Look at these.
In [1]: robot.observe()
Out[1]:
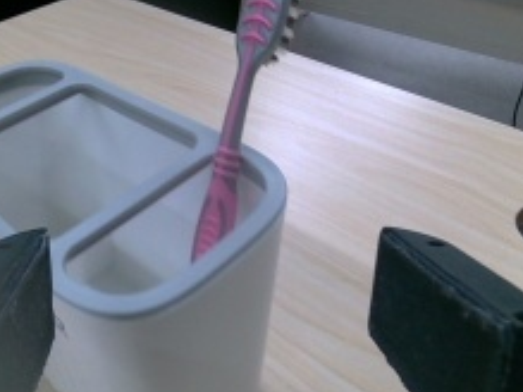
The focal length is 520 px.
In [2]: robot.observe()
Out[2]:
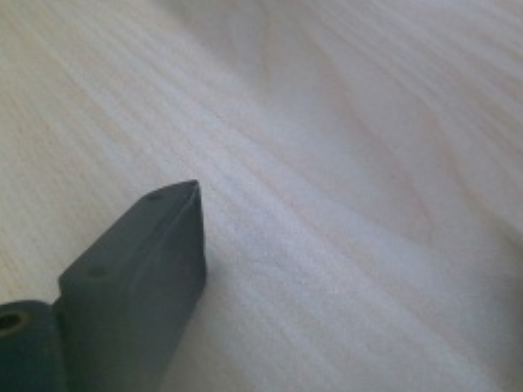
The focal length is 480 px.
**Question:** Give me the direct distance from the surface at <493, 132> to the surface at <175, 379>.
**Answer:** around 0.095 m

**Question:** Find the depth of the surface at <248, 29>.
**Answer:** around 0.143 m

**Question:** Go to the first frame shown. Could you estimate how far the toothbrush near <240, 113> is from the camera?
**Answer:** around 0.157 m

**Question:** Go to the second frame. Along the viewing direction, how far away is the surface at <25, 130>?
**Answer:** around 0.134 m

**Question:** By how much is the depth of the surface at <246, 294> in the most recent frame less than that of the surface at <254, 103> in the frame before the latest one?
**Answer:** 0.311 m

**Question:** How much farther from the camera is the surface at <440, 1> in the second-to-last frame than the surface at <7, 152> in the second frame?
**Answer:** 1.283 m

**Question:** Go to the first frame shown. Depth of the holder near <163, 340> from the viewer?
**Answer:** around 0.129 m

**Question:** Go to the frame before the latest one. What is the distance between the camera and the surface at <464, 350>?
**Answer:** around 0.079 m

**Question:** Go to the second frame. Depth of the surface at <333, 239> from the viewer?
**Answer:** around 0.109 m

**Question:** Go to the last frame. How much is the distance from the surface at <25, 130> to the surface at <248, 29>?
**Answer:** around 0.067 m

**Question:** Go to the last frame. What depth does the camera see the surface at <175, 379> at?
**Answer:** around 0.099 m

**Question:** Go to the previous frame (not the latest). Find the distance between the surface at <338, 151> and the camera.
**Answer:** around 0.369 m

